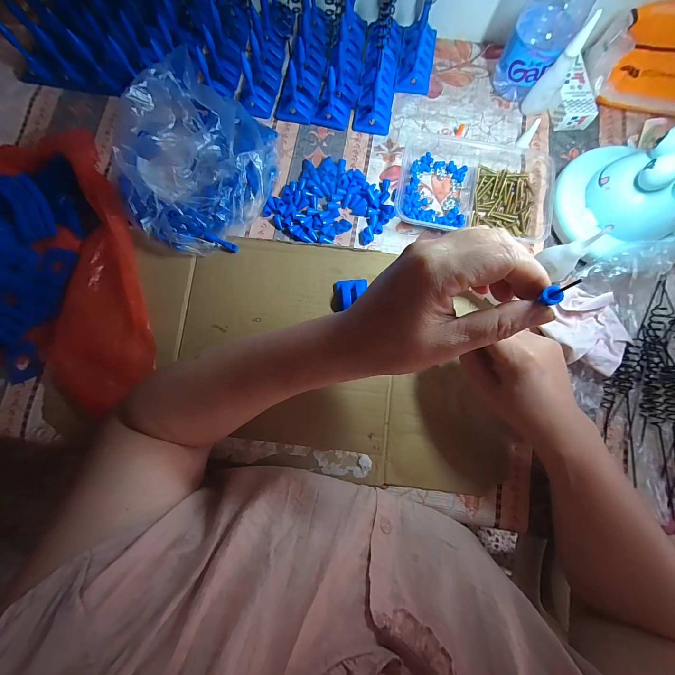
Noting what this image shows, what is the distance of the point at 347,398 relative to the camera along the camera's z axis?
318mm

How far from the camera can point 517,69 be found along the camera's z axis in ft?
1.16

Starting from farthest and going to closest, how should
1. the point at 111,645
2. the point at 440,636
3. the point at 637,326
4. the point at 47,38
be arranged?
1. the point at 47,38
2. the point at 637,326
3. the point at 440,636
4. the point at 111,645

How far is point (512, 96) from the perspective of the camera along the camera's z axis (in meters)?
0.40

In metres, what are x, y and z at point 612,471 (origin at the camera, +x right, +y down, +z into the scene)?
(0.219, 0.106, 0.237)

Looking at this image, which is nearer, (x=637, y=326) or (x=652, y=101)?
(x=637, y=326)

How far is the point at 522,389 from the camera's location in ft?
0.75

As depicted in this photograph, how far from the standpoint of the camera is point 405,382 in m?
0.32

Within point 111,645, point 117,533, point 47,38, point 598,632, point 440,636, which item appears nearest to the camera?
point 111,645

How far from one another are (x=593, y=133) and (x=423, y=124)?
0.21m

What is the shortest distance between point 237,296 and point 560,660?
39.8cm

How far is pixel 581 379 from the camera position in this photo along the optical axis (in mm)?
312

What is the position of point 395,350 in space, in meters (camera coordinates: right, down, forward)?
(0.032, 0.007, 0.163)

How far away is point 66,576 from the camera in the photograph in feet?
0.48

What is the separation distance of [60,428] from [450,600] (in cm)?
40.3

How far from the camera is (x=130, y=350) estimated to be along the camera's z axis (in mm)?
318

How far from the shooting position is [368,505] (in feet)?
0.84

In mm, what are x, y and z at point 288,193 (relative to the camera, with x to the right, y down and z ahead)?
(-58, -171, 355)

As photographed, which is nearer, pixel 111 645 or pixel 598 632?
pixel 111 645

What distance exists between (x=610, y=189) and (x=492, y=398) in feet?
0.84

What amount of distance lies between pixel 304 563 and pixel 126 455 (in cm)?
14.7

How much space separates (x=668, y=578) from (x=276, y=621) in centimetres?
30.0
